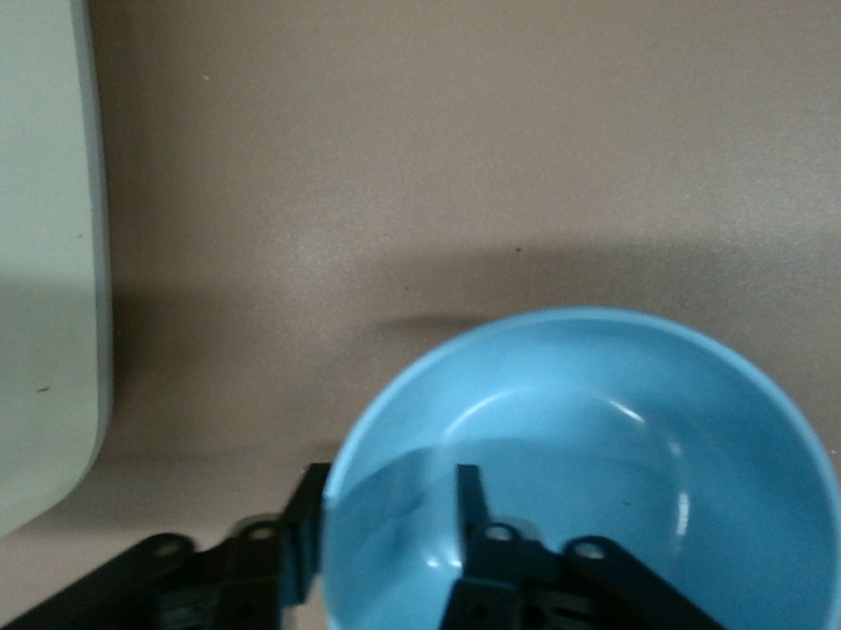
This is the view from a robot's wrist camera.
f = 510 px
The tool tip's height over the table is 1.8 centimetres.
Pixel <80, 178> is 2.8 centimetres above the table.
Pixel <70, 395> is 3.5 centimetres above the table.
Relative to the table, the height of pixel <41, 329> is 4.6 centimetres.
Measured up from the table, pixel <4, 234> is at 5.5 centimetres.
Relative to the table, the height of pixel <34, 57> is 4.1 centimetres.
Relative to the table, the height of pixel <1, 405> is 5.9 centimetres.
